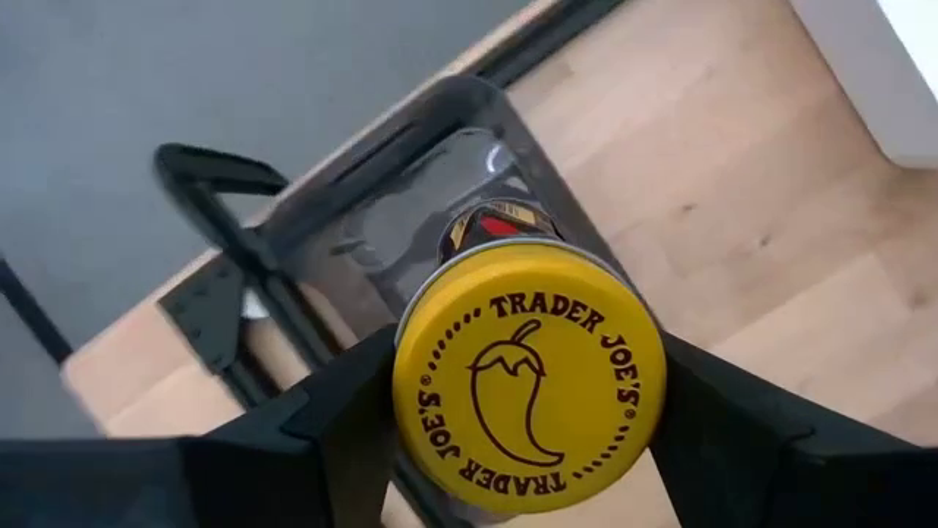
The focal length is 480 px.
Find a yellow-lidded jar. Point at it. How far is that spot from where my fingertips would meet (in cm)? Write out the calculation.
Where the fingertips would meet: at (516, 352), depth ~ 11.0 cm
Yellow-lidded jar: at (528, 373), depth ~ 7.8 cm
Forward = object depth - fingertip depth = 7.8 - 11.0 = -3.2 cm
Right of the fingertips ~ -0.1 cm
Down from the fingertips ~ -0.2 cm
Total distance = sqrt(forward**2 + right**2 + down**2) = sqrt((-3.2)**2 + (-0.1)**2 + (-0.2)**2) = 3.2 cm
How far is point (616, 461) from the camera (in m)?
0.082
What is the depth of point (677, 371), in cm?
8.2
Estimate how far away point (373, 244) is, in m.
0.305
